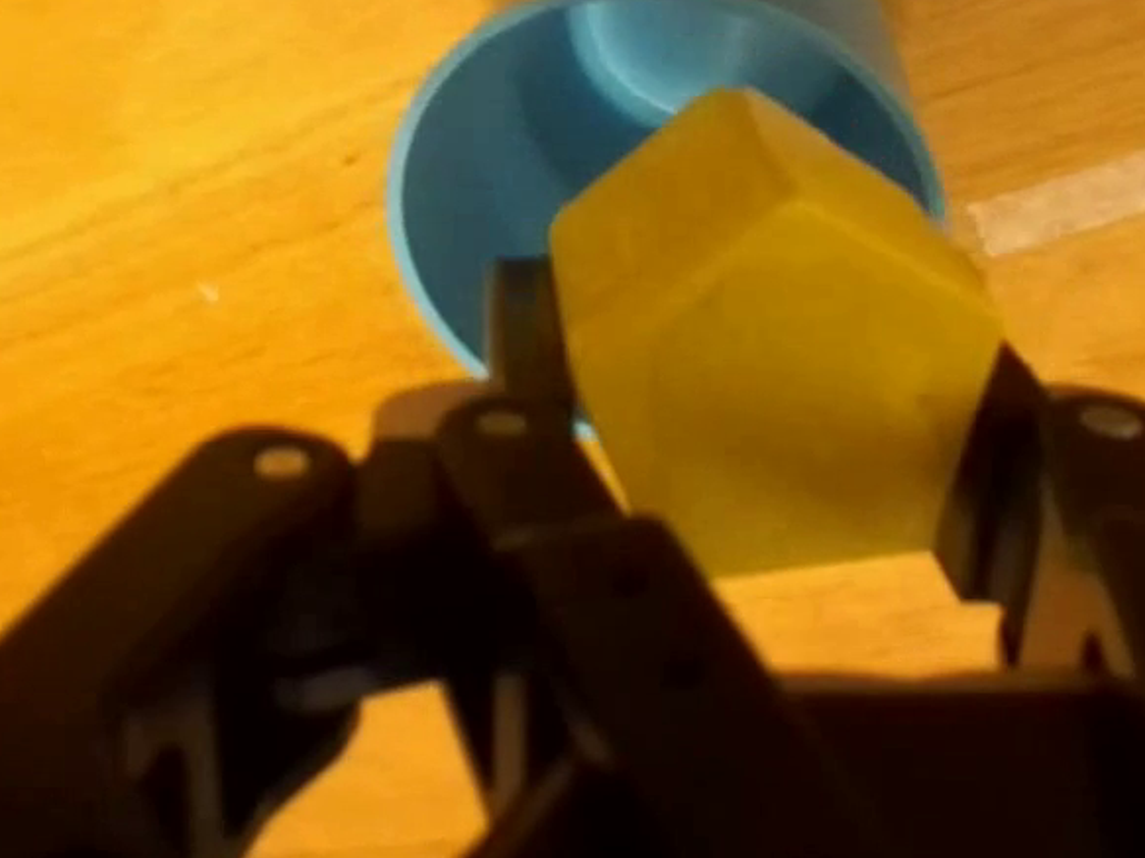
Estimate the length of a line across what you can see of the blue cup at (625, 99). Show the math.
Physical size ≈ 7.1 cm
Endpoints: (389, 177), (884, 16)
Size in pixels = √((884 − 389)² + (177 − 16)²) = 521 px
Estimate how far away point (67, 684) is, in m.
0.092
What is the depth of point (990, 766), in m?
0.090
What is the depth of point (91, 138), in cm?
30.7
